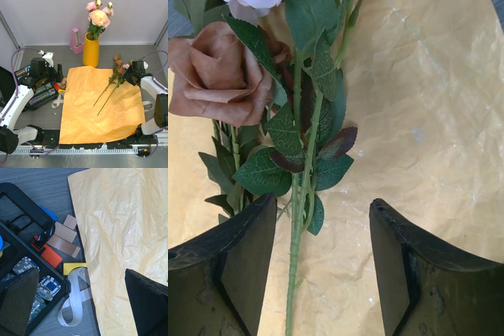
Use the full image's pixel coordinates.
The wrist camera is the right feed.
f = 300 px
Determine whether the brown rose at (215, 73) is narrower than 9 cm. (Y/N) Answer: Y
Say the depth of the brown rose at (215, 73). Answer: 14.6 cm
